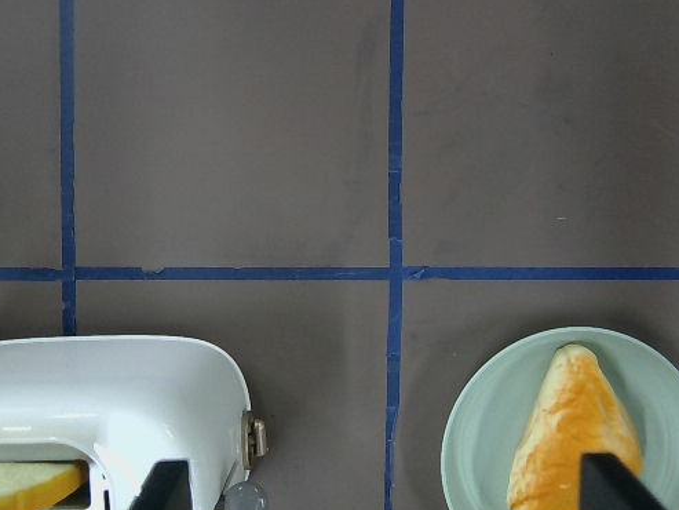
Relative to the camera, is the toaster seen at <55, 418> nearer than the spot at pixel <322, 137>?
Yep.

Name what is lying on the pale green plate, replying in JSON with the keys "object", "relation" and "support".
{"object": "golden-brown piece of bread", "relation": "on", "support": "pale green plate"}

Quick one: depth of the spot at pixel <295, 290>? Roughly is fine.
19 inches.

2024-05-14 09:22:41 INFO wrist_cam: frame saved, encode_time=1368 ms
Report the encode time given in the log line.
The encode time was 1368 ms.

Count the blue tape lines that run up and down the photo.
Two

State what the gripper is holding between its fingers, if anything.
Nothing

